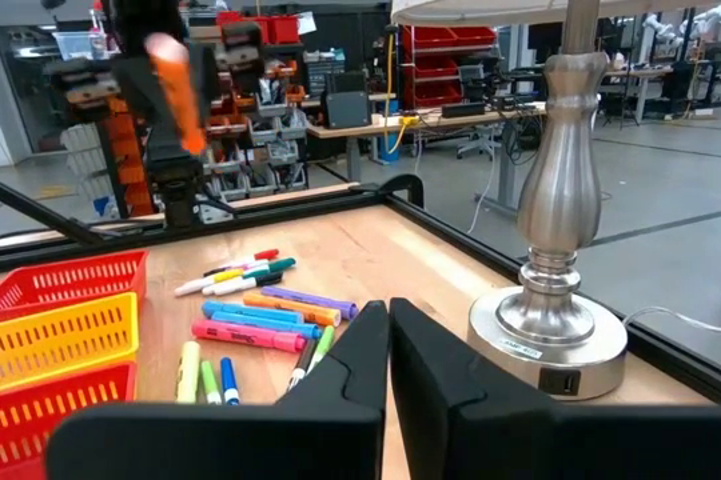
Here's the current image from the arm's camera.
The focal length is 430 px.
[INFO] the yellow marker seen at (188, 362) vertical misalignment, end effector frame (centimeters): down 18
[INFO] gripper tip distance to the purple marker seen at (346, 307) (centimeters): 36
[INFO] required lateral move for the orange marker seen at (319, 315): left
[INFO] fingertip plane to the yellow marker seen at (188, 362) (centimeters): 23
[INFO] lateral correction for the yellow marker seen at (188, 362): left
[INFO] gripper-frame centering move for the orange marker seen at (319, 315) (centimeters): left 3, down 17
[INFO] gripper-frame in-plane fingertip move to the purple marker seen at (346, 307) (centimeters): left 1, down 17
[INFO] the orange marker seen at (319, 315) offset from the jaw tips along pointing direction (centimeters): 29
